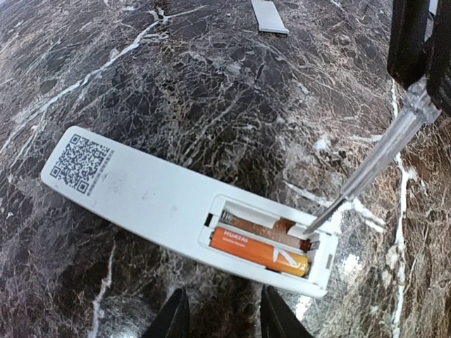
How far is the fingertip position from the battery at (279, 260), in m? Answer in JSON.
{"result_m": 0.03}
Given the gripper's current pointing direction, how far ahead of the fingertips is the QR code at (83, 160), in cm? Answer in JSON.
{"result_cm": 3}
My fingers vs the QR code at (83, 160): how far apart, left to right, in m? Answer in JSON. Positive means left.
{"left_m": 0.07}
